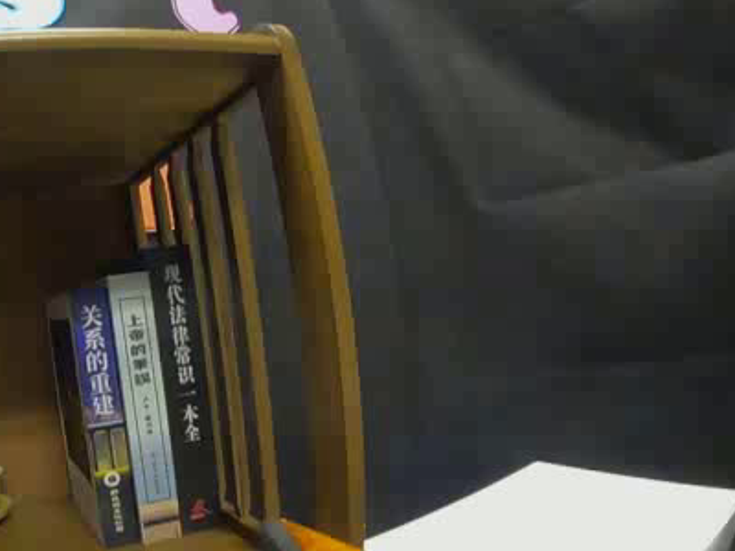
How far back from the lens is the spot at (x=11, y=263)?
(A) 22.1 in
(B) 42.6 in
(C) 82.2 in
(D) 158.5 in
A
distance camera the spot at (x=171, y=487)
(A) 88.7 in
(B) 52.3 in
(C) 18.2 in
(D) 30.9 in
C
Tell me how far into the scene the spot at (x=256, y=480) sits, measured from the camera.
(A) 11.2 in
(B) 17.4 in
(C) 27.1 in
B
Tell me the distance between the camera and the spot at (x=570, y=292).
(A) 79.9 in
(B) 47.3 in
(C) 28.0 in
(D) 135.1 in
B
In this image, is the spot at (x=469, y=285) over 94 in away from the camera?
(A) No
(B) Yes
A
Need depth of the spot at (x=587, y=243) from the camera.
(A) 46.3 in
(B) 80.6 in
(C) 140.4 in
A
